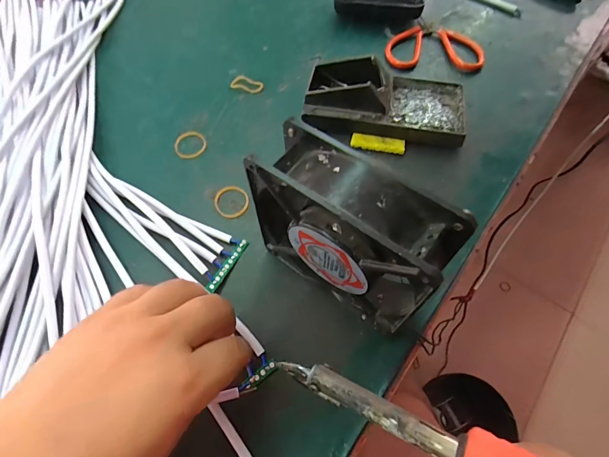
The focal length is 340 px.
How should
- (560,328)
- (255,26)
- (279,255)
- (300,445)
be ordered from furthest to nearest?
(560,328), (255,26), (279,255), (300,445)

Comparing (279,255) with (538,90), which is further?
(538,90)

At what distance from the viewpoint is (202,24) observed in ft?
1.455

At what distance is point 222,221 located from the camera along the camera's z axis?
0.985 feet

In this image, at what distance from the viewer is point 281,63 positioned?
16.01 inches

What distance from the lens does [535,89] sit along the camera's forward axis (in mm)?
362

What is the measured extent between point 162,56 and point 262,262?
11.90 inches

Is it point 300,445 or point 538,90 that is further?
point 538,90

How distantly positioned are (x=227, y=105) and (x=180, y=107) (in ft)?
0.167

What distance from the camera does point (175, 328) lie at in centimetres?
17.1

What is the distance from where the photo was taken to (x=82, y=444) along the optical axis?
0.441 ft

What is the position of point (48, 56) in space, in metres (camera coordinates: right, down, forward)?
(-0.296, -0.199, 0.395)

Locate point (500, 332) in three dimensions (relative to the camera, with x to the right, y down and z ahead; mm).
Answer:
(720, 380, 1255)

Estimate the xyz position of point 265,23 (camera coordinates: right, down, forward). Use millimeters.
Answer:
(-51, -268, 447)

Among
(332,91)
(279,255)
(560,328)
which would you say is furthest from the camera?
(560,328)

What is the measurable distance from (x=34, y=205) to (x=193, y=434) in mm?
223

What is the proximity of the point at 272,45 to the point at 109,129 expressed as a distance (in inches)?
8.51

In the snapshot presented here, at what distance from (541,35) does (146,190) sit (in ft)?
1.621

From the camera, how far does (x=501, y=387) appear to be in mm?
1263

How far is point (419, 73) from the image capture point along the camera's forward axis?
40.1 centimetres

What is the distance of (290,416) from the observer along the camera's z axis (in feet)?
0.744

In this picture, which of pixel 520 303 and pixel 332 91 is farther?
pixel 520 303

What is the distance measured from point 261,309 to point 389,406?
12.7 cm
